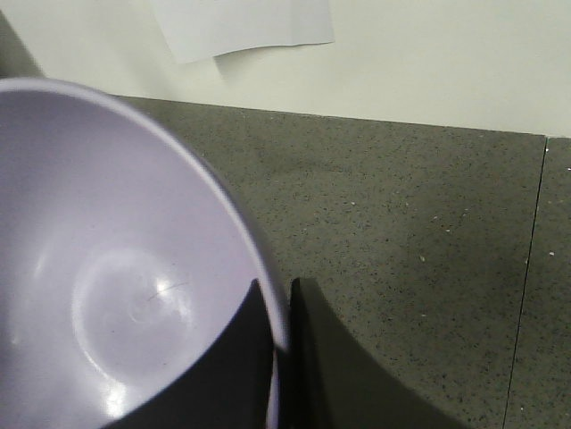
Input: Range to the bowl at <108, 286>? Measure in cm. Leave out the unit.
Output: 15.7
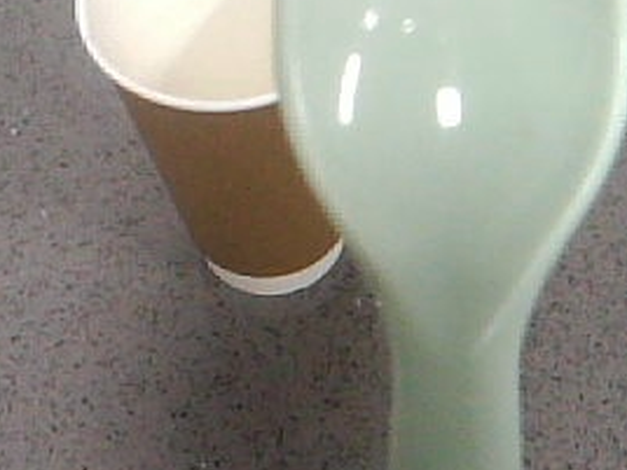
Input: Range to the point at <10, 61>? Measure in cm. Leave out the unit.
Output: 51.4
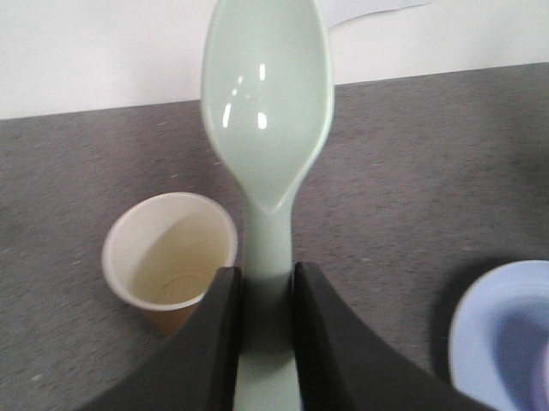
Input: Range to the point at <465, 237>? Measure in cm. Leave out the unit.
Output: 45.4
